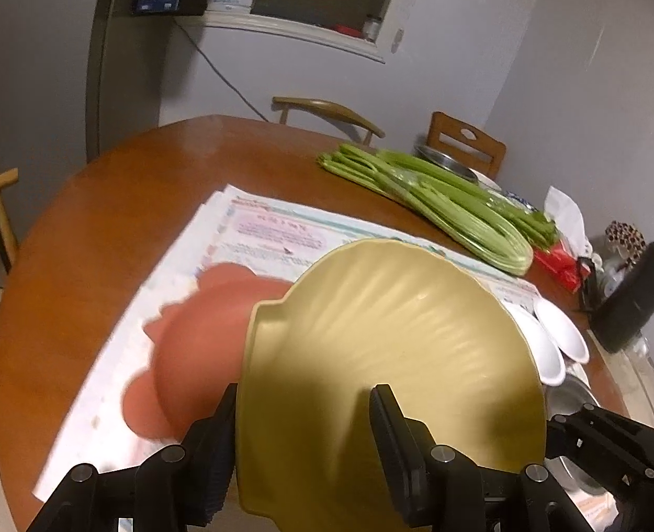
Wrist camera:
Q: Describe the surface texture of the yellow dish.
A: ridged, like a scallop shell
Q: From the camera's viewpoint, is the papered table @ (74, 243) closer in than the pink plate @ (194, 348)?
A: No.
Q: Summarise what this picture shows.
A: Black grippers are at a wooden table with a yellow shell-like dish, a reddish dish on printed paper, leafy green stalks and some white bowls.
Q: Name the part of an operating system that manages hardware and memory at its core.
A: the kernel
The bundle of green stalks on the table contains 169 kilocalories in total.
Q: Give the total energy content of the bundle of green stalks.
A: 169 kilocalories
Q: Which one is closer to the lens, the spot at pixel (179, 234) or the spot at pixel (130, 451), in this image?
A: The spot at pixel (130, 451).
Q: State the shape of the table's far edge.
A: curved, rounded
